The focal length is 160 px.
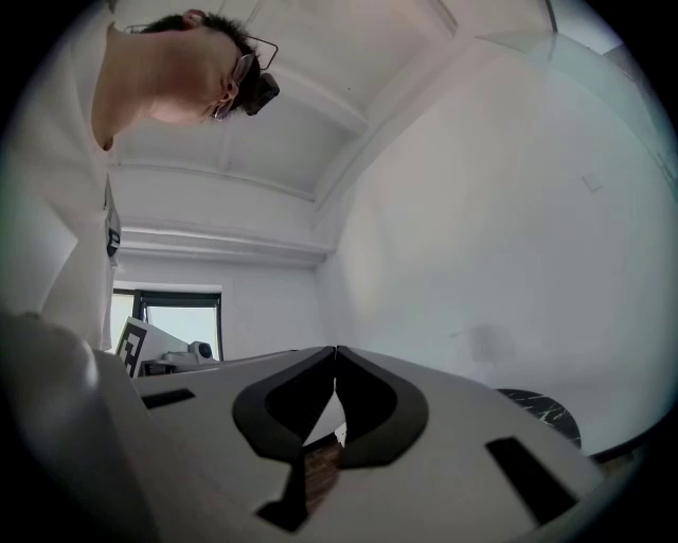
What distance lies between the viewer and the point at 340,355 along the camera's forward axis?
99 mm

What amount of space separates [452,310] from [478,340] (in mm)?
213

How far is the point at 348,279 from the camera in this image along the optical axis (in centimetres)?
146.8

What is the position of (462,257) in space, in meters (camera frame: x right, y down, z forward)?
(0.662, -0.066, 0.739)

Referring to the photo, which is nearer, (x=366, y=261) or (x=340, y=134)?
(x=366, y=261)

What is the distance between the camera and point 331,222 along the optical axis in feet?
5.764

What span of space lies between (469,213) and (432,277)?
1.368 ft

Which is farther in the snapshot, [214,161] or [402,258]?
[214,161]

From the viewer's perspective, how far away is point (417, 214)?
95.6cm

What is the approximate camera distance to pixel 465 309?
0.707m

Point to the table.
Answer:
(543, 415)

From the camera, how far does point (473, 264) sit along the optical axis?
2.273ft

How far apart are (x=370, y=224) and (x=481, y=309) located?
3.213 ft

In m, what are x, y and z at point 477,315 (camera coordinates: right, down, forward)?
(0.705, 0.236, 0.655)

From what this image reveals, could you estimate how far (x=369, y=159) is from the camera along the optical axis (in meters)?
1.398

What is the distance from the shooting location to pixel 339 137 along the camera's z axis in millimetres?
1654

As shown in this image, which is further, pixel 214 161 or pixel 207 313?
pixel 214 161

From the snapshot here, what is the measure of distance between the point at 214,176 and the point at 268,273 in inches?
57.22
